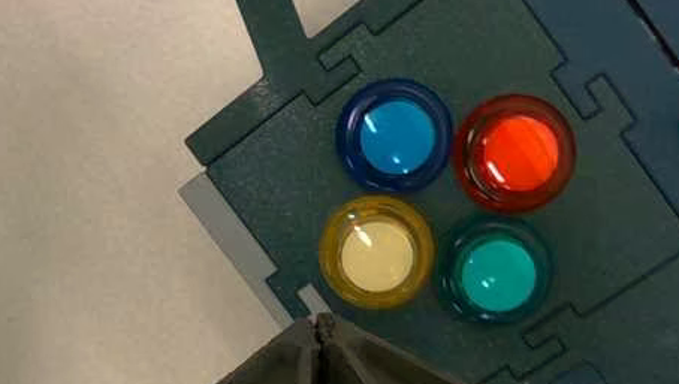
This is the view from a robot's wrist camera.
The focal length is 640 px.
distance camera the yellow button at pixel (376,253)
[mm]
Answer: 179
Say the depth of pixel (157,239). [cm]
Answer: 27.3
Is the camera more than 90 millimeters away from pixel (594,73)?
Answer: yes
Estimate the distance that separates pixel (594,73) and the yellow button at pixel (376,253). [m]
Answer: 0.077
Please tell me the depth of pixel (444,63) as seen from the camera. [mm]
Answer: 182
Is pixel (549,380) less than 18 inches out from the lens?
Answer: yes
